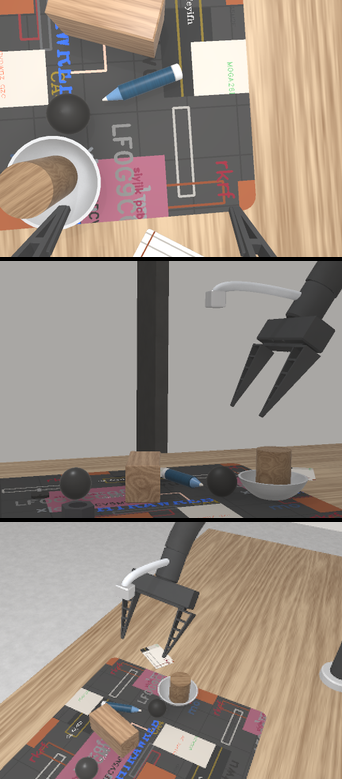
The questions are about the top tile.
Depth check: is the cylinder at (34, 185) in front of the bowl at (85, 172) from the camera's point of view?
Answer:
yes
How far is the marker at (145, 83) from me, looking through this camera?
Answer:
23.2 cm
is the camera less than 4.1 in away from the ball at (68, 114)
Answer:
no
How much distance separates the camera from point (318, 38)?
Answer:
26.2 cm
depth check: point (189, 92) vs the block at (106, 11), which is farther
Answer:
point (189, 92)
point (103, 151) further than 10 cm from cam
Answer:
yes
